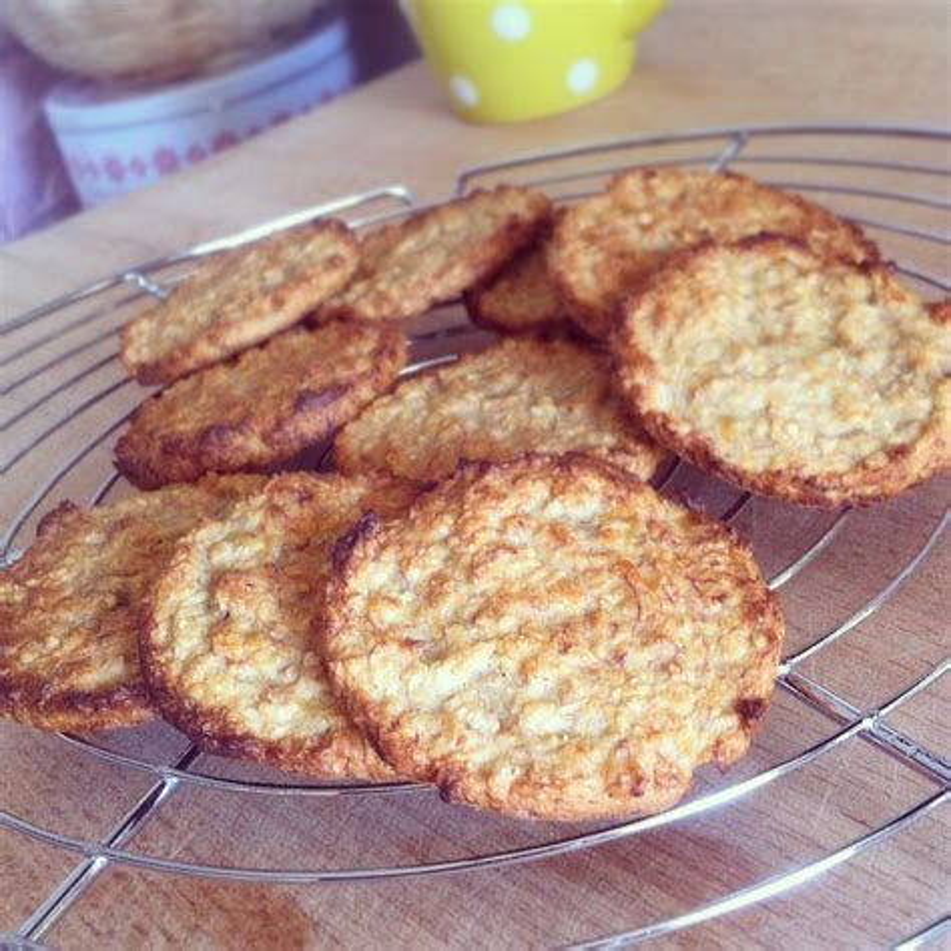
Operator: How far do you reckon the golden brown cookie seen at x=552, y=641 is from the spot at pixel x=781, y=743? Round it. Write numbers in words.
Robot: five centimetres
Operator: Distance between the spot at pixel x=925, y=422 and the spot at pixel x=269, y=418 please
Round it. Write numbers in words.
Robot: fourteen centimetres
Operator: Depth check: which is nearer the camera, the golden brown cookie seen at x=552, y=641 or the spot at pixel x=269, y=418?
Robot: the golden brown cookie seen at x=552, y=641
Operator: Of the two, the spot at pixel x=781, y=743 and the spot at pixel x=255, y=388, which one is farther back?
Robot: the spot at pixel x=255, y=388
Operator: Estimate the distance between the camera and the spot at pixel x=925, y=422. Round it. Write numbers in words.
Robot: thirty-five centimetres
